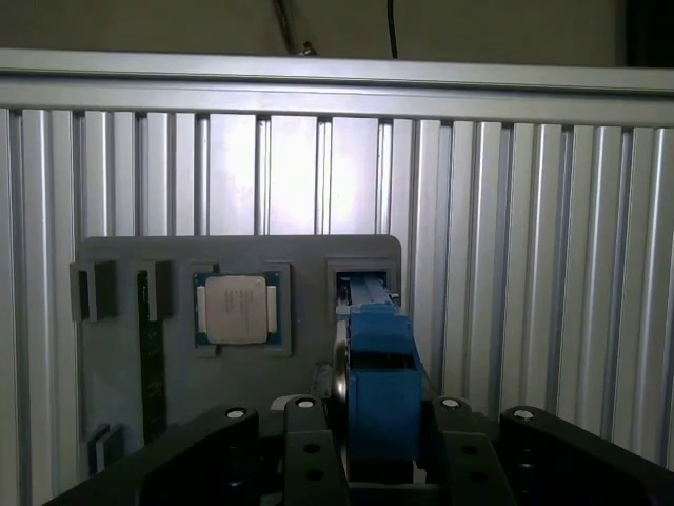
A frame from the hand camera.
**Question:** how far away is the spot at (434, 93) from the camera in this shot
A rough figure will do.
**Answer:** 27 cm

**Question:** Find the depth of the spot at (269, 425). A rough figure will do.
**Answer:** 11 cm

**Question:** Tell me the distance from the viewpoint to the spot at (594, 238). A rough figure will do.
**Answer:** 27 cm

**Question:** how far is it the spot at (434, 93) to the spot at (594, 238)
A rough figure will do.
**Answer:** 14 cm

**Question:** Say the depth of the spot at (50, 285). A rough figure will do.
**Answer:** 27 cm

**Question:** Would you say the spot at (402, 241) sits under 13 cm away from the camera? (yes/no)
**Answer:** no

